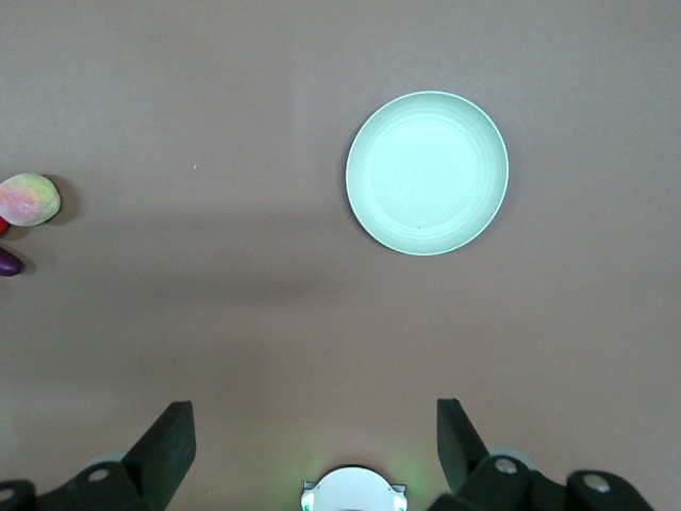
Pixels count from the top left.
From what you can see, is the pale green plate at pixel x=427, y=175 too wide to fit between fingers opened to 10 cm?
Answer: yes
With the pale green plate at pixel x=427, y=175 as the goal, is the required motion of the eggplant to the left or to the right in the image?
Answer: right
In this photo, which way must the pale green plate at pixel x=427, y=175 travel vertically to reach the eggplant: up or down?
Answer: down
